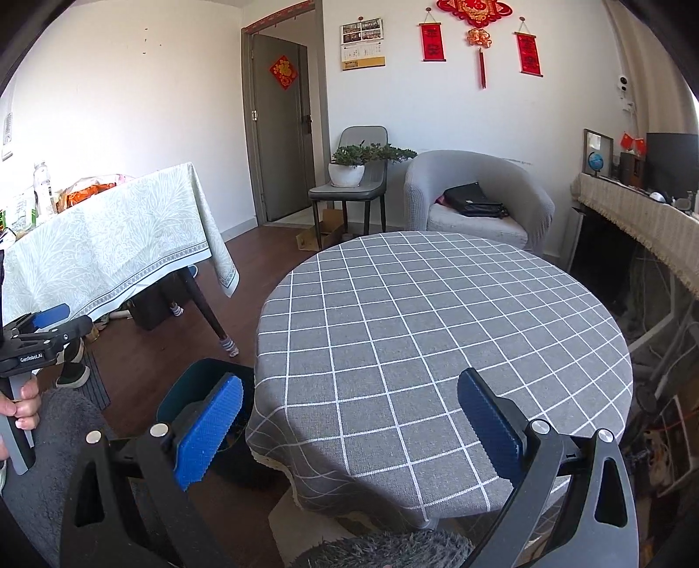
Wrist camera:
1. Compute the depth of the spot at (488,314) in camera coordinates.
11.1 in
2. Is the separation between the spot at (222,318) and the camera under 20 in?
nope
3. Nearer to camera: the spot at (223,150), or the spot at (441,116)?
the spot at (441,116)
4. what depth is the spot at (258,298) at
52.5 in
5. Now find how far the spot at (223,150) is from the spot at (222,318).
62.3 in
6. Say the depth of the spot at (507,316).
10.8 in
